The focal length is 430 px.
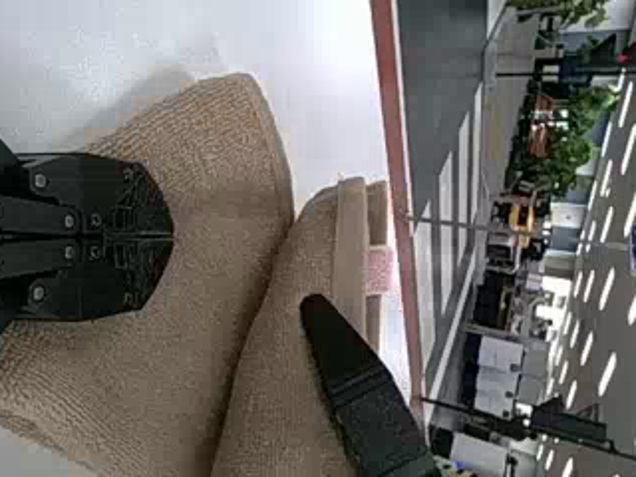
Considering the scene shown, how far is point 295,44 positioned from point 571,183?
10.692m

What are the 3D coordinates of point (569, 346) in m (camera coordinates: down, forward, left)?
(2.212, 8.759, -5.123)

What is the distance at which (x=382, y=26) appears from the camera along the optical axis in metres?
2.634

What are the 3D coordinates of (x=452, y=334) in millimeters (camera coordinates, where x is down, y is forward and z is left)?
(1467, 6549, -2036)

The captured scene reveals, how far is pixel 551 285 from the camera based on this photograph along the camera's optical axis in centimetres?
928.0

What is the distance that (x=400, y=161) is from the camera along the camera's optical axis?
3.281 m

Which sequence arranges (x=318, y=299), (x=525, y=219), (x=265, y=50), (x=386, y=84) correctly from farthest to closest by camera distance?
(x=525, y=219) > (x=386, y=84) > (x=265, y=50) > (x=318, y=299)

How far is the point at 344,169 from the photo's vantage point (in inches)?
15.69

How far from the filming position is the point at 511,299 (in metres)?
8.965

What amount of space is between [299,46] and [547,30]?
9895mm

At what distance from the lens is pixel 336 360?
17.2 centimetres

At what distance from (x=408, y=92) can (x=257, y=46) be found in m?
3.212

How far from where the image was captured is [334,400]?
16.4 cm

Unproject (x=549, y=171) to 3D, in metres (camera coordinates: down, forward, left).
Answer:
(-1.453, 9.387, -5.056)

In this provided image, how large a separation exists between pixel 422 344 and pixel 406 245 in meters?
1.645

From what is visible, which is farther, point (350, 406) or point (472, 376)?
point (472, 376)

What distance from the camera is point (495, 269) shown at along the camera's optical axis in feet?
26.990

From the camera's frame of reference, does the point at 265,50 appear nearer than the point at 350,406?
No

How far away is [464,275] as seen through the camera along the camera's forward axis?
260.34 inches

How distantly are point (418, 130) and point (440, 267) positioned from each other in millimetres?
2045

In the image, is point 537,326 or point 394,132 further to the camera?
point 537,326

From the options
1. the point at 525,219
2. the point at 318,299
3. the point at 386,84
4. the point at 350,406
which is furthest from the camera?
the point at 525,219

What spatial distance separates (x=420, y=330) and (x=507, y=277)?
5162 mm
